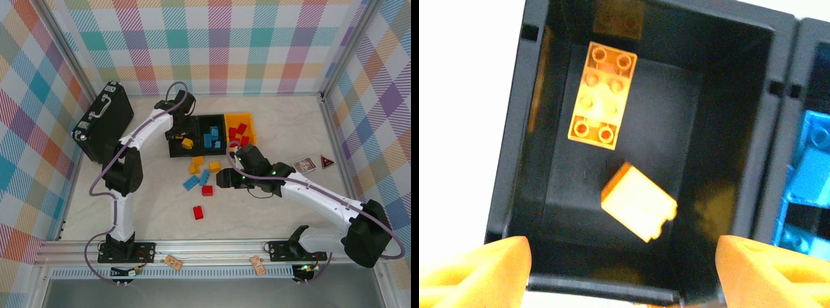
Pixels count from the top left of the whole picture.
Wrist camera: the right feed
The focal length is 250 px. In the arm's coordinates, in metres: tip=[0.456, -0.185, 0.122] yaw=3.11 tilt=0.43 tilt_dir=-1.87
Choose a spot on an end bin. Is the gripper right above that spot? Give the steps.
End bin: pixel (508, 160)
Going straight down, the gripper lands at: (608, 206)
Gap right in the image ~ -0.047 m
Gap up in the image ~ 0.033 m
Image right, in the arm's axes = (cos(yaw), sin(yaw)) = (cos(3.11), sin(3.11)) = (-1.000, 0.032)
Image up, in the arm's axes = (-sin(yaw), cos(yaw)) = (-0.032, -1.000)
Move = gap right * image right + gap up * image up = -0.047 * (-1.000, 0.032) + 0.033 * (-0.032, -1.000) = (0.046, -0.035) m
New position = tip + move = (0.456, -0.185) + (0.046, -0.035) = (0.502, -0.220) m
Length of the move = sqrt(0.046**2 + (-0.035)**2) = 0.058 m
Lined up (within 0.02 m)? 0.058 >= 0.02, so no
